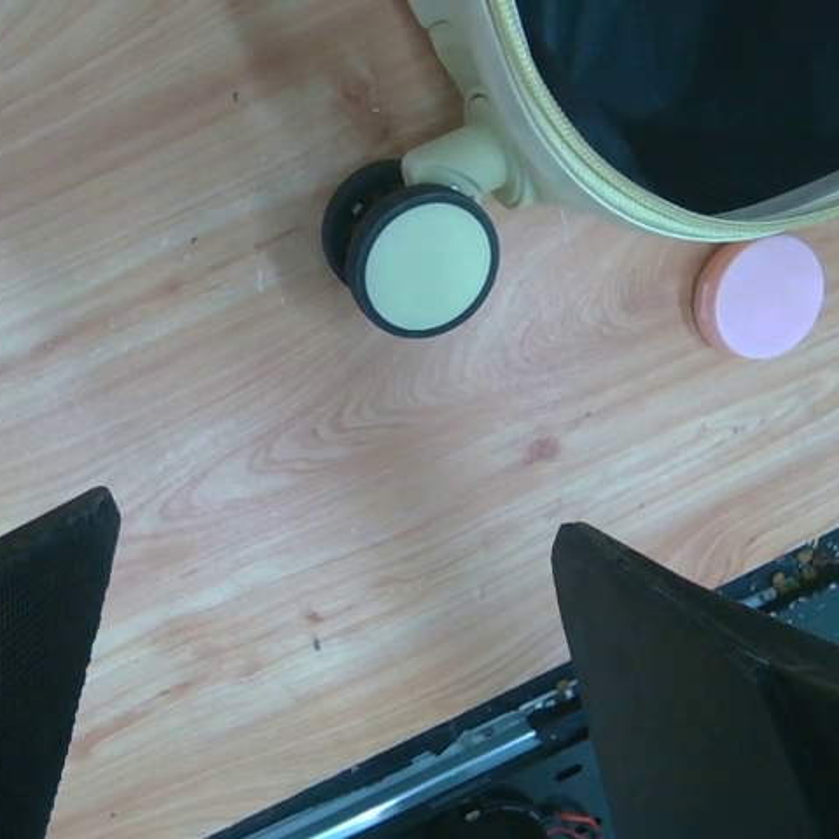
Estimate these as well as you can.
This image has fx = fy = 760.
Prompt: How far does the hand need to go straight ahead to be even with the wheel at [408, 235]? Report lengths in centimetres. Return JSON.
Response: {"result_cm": 13.2}

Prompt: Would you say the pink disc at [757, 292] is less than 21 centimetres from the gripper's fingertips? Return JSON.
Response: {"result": false}

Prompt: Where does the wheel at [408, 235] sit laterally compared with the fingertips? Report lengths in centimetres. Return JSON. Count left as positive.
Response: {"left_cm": -2.2}

